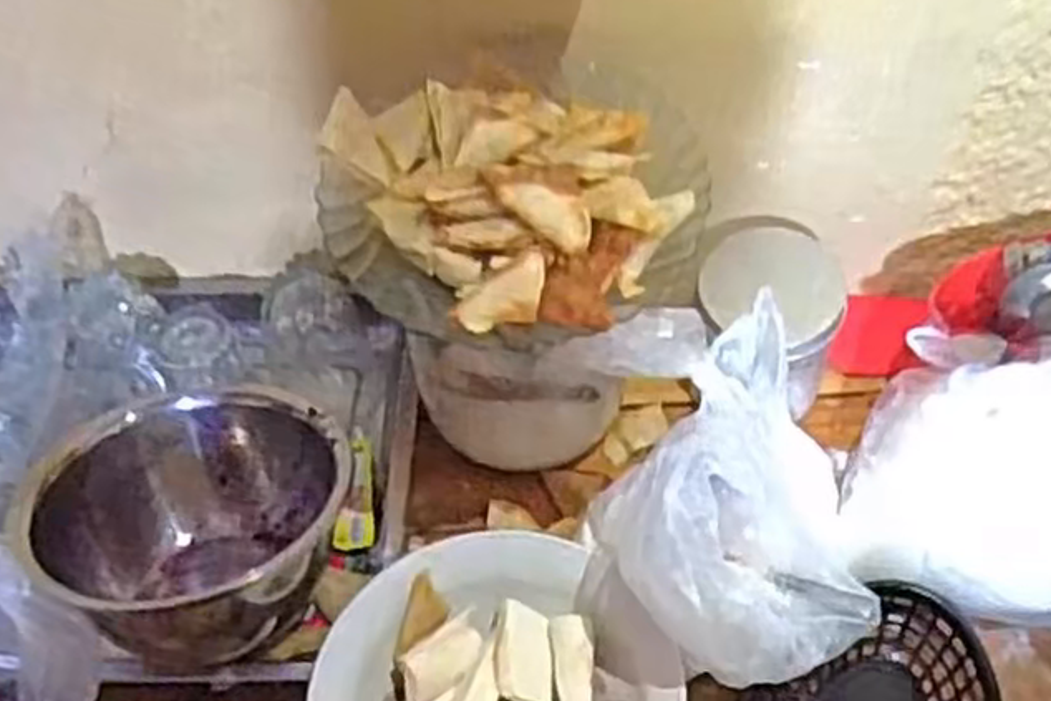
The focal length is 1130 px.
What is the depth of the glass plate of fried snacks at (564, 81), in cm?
54.8
